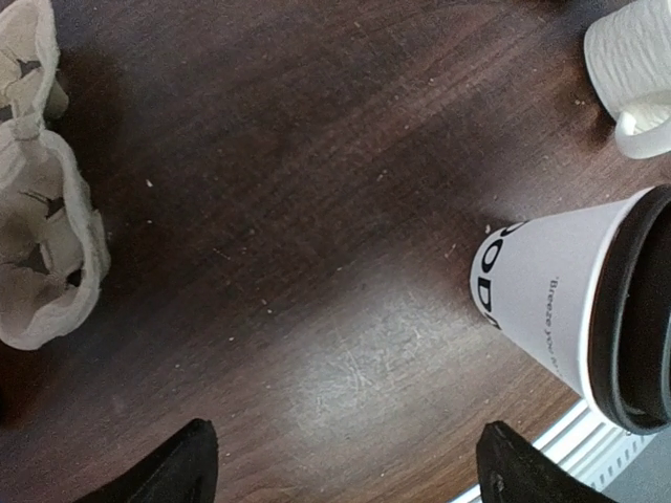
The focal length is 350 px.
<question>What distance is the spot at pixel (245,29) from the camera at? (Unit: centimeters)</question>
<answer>17.1cm.</answer>
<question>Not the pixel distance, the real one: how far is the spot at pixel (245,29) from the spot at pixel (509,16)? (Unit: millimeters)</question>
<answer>174mm.</answer>
